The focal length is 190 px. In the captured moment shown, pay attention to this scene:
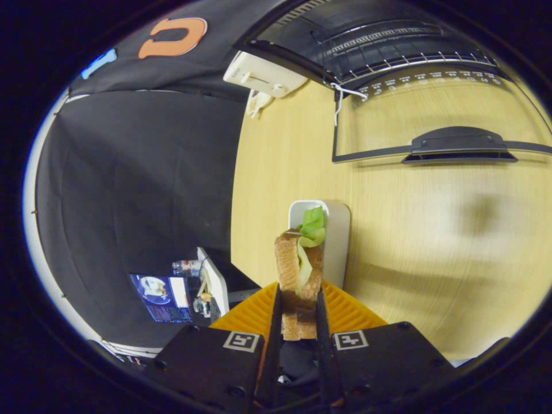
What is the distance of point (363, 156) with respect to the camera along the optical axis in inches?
7.29

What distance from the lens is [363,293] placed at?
0.646 ft

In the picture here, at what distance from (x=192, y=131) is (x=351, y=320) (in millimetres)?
1036

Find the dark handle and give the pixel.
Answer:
(457,145)

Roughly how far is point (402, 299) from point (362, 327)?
142 millimetres

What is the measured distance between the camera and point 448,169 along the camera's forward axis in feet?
0.416

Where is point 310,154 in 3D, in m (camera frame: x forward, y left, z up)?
(0.309, -0.058, 0.106)

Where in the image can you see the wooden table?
(444,230)

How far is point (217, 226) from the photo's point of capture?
1099 millimetres

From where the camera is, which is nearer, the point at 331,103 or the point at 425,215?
the point at 425,215

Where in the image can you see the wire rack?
(416, 58)

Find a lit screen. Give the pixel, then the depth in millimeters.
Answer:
(165, 296), 744 millimeters

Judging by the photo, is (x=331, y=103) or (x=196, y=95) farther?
(x=196, y=95)

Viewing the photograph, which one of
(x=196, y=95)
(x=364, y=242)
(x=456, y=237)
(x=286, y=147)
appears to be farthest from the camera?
(x=196, y=95)

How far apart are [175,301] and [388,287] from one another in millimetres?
1048

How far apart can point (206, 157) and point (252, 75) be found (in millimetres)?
733

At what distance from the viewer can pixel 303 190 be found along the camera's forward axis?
315 millimetres

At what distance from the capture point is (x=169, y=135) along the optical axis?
0.776 m

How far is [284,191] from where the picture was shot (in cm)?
36.0

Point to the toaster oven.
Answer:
[375,40]

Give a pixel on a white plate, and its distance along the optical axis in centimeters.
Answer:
[335,230], 20.5 centimeters

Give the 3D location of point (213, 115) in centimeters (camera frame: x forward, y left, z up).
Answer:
(83.0, 35.2, 55.0)

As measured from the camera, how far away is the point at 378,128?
0.640 ft
